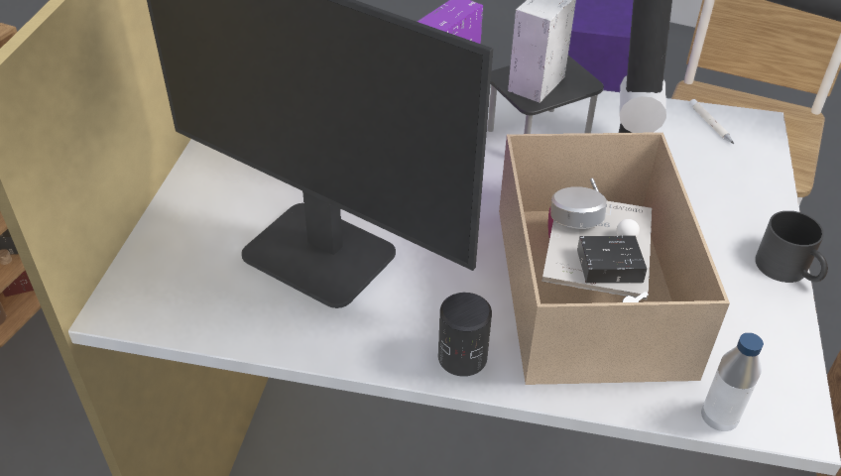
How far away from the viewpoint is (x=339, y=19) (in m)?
1.13

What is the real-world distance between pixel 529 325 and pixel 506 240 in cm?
25.7

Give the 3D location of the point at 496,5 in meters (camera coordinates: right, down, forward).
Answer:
(0.343, -1.052, 4.003)

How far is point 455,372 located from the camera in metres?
1.30

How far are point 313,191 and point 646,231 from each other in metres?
0.52

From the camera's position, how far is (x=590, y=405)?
1.27 metres

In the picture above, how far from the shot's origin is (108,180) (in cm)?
141.5

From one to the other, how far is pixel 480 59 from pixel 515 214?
383 mm

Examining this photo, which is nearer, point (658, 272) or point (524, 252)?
point (524, 252)

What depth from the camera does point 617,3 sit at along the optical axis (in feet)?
8.64

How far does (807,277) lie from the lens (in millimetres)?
1431

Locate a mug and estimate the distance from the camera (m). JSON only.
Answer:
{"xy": [787, 255], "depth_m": 1.415}

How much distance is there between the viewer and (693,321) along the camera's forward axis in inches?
47.70

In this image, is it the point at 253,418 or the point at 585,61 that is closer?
the point at 253,418

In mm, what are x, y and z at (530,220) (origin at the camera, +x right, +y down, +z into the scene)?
(192, -30, 1549)

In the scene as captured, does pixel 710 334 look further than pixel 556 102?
No

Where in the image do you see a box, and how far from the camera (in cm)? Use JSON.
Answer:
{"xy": [611, 259], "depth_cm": 127.9}

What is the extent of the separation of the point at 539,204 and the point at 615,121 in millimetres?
330

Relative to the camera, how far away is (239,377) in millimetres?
2219
